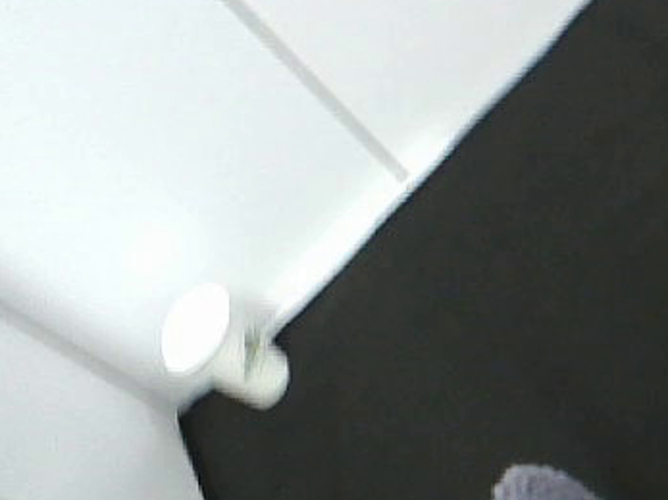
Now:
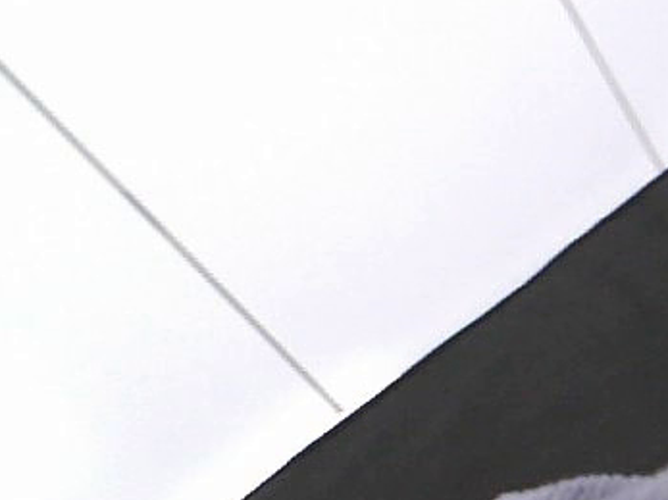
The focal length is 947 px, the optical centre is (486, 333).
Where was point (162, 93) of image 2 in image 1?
out of view
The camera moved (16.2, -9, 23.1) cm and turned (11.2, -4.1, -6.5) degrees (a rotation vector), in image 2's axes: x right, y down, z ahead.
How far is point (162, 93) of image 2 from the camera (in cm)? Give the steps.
In image 1: out of view, so can't triangulate
Depth by eye ≈ 66.1 cm
